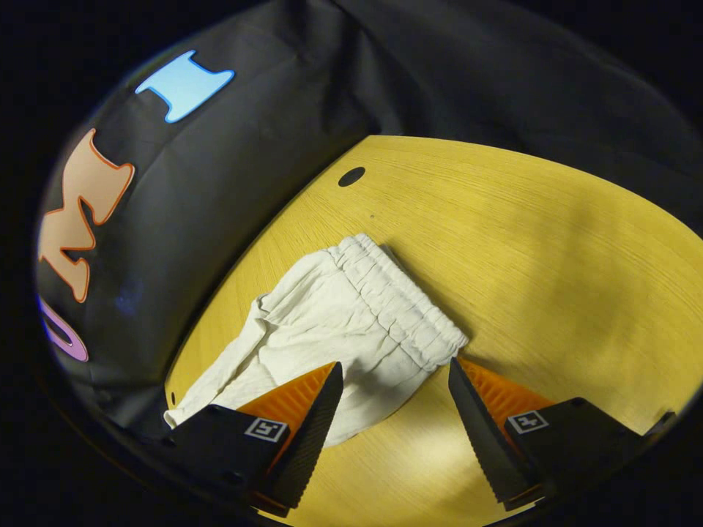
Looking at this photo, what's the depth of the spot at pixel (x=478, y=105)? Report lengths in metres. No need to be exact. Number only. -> 0.39
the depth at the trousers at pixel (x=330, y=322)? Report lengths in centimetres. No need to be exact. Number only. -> 20
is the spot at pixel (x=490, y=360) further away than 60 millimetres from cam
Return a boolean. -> True
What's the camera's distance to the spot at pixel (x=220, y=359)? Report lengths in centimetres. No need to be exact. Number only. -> 31
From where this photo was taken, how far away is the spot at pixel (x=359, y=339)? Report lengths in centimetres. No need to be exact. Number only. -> 17
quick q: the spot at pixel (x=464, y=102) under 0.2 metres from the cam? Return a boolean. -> False
